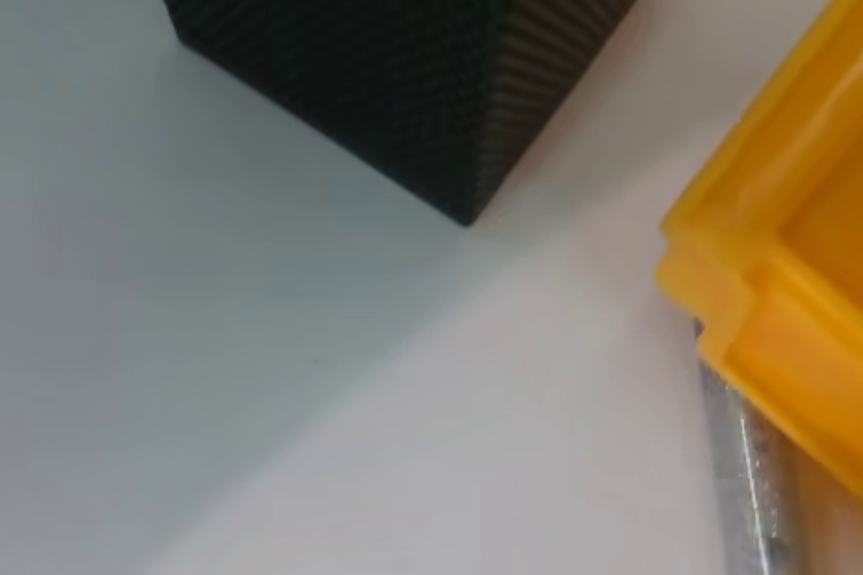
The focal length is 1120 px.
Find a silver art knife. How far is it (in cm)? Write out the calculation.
Pixel: (756, 544)
Opposite edges: (720, 515), (796, 504)
Size in the image = √((796 − 720)² + (515 − 504)²) = 77 px
Physical size ≈ 1.3 cm
Depth = focal length × physical size ÷ size in the image = 1120 × 1.3 ÷ 77 = 18.9 cm
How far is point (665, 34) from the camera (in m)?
0.238
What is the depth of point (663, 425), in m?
0.210
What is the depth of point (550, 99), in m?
0.212
